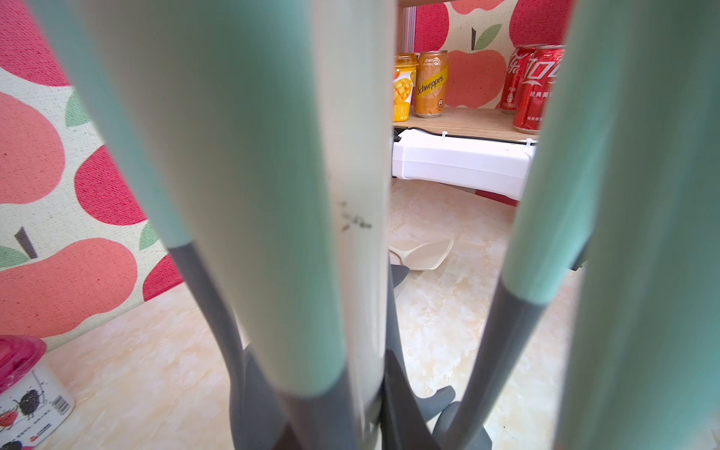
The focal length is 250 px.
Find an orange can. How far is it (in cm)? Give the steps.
Pixel: (433, 63)
Endpoints: (416, 82), (446, 85)
Size in the image = sqrt((446 - 416)**2 + (85 - 82)**2) = 30 px
Actual size ~ 6.2 cm
Depth = focal length * actual size / size in the image = 250 * 6.2 / 30 = 51.7 cm
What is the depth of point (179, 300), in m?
0.448
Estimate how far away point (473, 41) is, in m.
0.627
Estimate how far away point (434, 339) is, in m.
0.366
